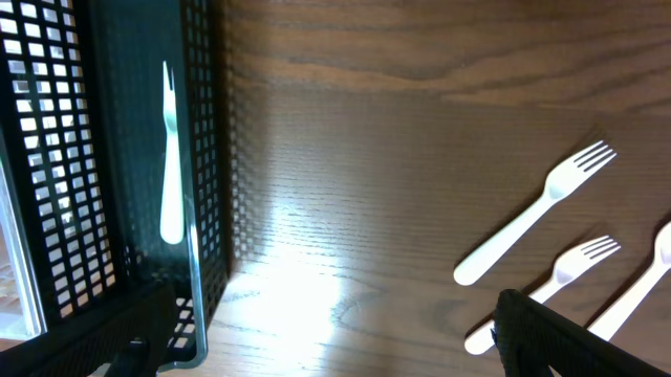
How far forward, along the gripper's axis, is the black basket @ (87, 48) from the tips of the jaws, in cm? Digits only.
21.7
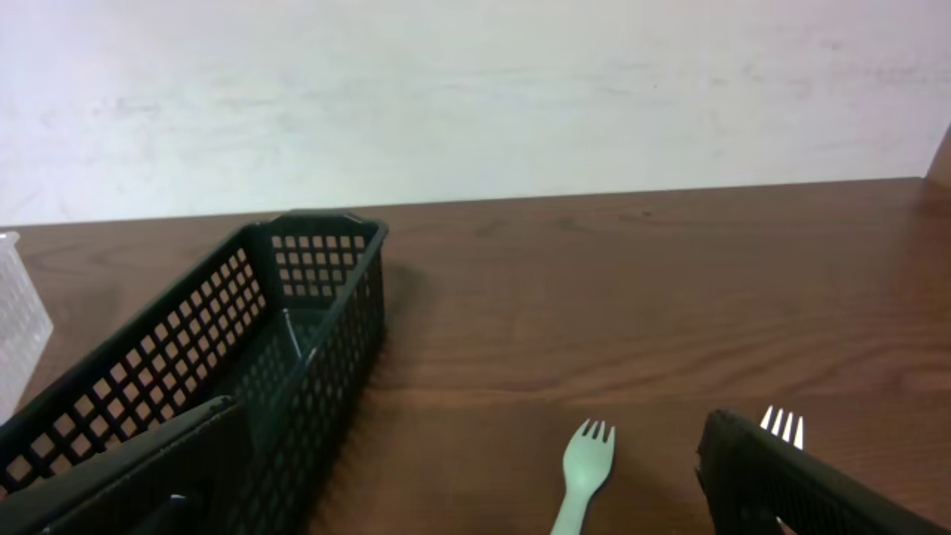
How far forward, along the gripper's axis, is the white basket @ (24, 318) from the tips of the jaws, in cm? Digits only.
25.0
